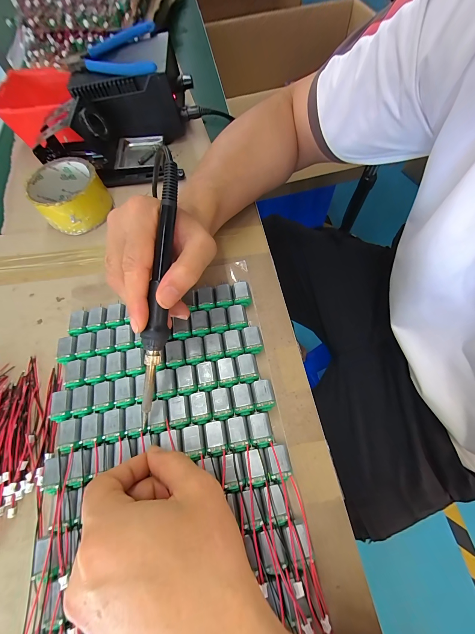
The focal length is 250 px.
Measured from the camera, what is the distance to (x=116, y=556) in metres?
0.117

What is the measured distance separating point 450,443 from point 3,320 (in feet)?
1.837

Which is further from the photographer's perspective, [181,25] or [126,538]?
[181,25]

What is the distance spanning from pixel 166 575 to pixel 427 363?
335 mm

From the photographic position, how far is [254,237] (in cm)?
32.4

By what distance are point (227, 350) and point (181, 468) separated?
0.107 meters

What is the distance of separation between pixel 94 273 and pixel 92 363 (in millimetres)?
120

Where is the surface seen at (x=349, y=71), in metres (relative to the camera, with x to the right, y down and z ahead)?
(0.111, -0.243, 0.251)

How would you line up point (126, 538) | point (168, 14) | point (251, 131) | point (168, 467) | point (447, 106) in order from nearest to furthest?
point (126, 538) < point (168, 467) < point (447, 106) < point (251, 131) < point (168, 14)

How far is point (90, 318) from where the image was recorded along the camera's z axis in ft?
0.876

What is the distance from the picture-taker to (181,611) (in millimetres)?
111

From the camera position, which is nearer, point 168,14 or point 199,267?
point 199,267

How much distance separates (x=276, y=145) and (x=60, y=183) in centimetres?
29.3

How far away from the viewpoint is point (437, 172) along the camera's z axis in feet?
0.775

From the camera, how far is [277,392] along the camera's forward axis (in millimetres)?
246

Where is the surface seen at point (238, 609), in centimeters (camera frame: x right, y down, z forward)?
(0.0, 13.2, 11.5)

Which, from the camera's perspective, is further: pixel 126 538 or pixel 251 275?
pixel 251 275

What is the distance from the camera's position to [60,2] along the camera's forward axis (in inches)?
17.13

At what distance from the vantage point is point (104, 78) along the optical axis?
343 millimetres

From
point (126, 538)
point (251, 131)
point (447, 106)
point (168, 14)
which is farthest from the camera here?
point (168, 14)

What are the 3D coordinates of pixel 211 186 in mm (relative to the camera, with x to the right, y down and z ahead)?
(-27, -135, 264)

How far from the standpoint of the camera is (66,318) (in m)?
0.285

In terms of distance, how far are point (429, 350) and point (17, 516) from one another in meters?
0.442
